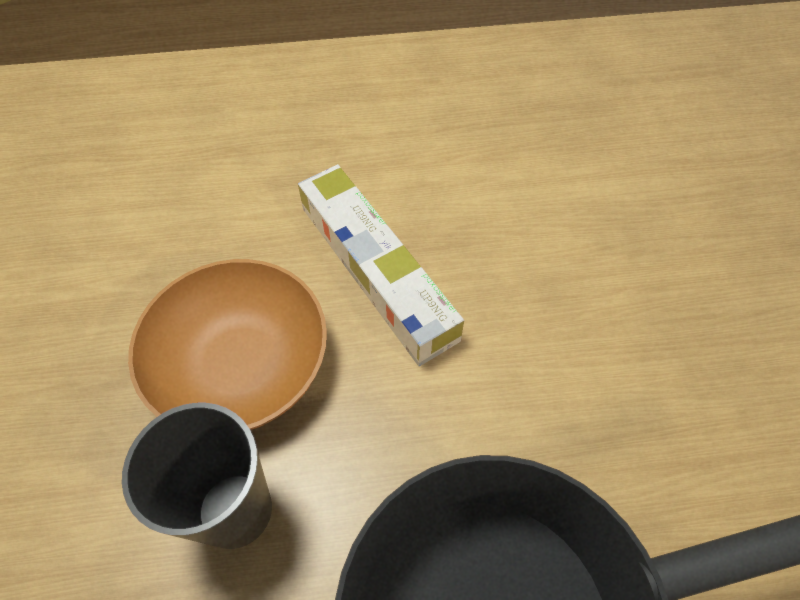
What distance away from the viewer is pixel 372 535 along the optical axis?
1.162 feet

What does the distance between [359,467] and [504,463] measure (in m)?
0.129

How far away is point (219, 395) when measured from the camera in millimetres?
469

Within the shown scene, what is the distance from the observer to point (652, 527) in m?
0.424

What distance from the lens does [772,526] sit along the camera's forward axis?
32.6cm

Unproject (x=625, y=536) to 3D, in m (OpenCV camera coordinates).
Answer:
(0.121, 0.127, 0.336)

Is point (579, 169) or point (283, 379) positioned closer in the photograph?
point (283, 379)

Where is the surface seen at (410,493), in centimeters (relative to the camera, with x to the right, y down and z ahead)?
(0.6, 11.1, 36.0)

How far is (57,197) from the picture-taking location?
0.574 m

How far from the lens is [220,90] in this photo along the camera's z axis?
0.647 meters

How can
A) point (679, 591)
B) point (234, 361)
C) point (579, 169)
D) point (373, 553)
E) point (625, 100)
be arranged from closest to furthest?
point (679, 591) → point (373, 553) → point (234, 361) → point (579, 169) → point (625, 100)

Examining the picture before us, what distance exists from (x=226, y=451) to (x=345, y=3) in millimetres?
2087

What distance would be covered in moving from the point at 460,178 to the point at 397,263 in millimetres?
139

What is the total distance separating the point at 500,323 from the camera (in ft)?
1.658

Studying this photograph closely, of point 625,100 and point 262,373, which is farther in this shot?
point 625,100

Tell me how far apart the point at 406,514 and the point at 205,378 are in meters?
0.189

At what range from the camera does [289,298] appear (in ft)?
1.620
